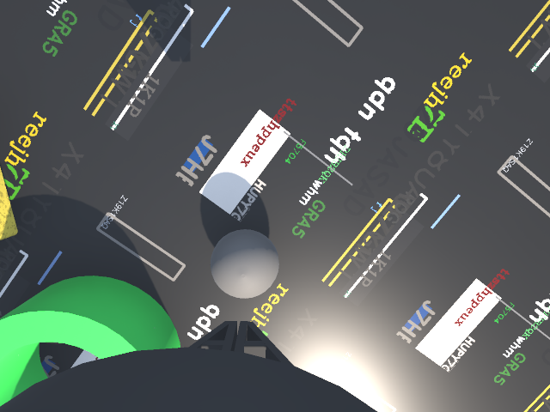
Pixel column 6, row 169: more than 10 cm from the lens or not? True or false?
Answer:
true
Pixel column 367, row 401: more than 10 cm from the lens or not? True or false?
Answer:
true
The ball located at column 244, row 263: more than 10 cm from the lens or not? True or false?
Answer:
true
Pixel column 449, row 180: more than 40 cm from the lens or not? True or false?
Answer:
false
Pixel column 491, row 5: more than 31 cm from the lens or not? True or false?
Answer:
false
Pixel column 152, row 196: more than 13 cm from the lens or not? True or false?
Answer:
true
